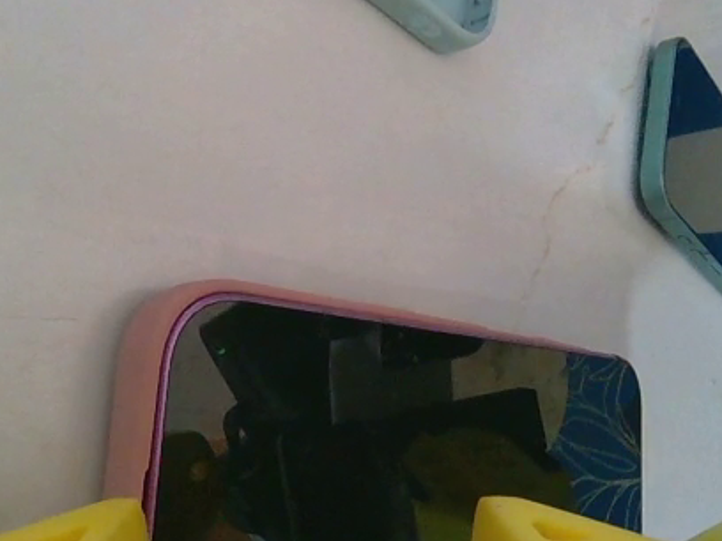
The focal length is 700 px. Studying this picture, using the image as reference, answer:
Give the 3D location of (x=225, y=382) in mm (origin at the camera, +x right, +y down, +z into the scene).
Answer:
(-21, 18, 108)

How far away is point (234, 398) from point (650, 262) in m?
0.191

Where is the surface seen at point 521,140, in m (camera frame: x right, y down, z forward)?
(0.045, -0.037, 0.200)

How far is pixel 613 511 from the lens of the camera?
0.186 m

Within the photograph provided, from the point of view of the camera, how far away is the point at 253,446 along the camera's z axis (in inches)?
4.39

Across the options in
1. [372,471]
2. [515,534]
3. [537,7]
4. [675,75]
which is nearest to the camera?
[515,534]

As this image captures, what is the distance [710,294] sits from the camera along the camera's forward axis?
292 mm

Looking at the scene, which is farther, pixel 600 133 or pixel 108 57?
pixel 600 133

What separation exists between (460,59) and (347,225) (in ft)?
0.207

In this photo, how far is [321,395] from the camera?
4.81 inches

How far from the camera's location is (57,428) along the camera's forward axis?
0.101 m

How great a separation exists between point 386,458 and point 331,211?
0.167ft

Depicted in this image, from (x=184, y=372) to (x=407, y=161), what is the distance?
0.271 ft

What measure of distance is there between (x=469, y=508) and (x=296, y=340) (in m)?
0.058

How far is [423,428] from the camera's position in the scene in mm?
139

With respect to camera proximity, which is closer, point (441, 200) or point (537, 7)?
point (441, 200)

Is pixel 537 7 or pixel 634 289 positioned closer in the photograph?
pixel 537 7

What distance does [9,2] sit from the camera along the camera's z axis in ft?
0.331

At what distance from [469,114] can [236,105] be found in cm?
7.5

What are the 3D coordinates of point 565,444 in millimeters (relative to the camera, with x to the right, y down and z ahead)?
(49, 42, 172)

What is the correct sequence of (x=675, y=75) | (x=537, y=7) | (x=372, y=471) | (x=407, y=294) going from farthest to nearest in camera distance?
(x=675, y=75) → (x=537, y=7) → (x=407, y=294) → (x=372, y=471)

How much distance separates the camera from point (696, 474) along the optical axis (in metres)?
0.267

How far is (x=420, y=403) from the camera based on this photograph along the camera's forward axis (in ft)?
0.456
